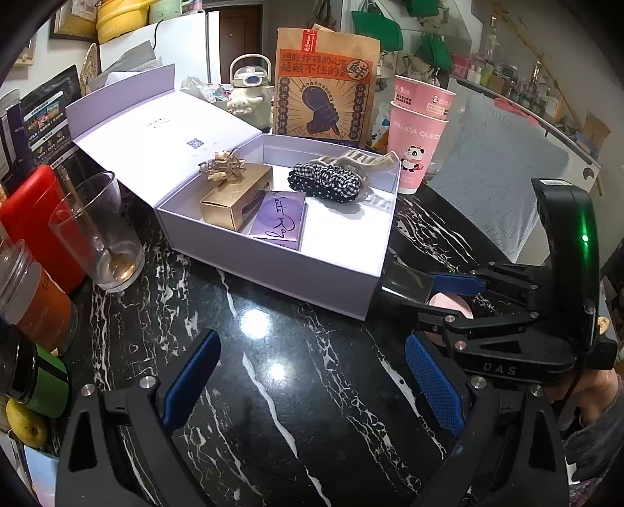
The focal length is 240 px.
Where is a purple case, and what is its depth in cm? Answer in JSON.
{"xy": [279, 218], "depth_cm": 25.5}
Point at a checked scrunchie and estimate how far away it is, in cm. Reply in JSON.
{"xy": [327, 179], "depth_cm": 27.3}
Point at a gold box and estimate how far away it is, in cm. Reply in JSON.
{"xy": [233, 194], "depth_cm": 24.4}
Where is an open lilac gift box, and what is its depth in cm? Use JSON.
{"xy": [272, 268], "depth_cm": 19.5}
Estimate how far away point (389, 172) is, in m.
0.313
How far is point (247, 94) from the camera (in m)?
0.411
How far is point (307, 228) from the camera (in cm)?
27.0
